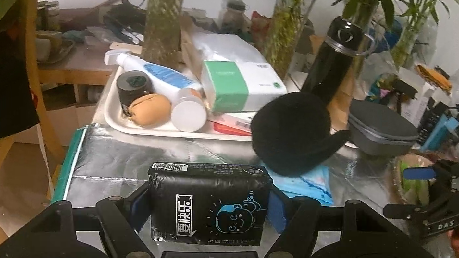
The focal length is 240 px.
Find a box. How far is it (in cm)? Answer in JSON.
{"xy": [233, 86], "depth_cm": 37.8}
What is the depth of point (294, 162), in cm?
30.7
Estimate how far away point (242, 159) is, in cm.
38.3
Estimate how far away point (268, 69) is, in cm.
42.6
